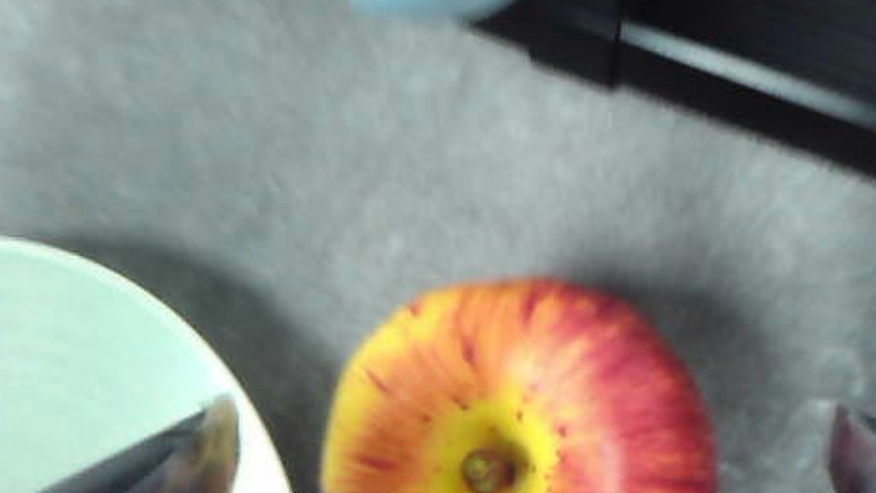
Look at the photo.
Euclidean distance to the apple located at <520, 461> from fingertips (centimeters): 0.7
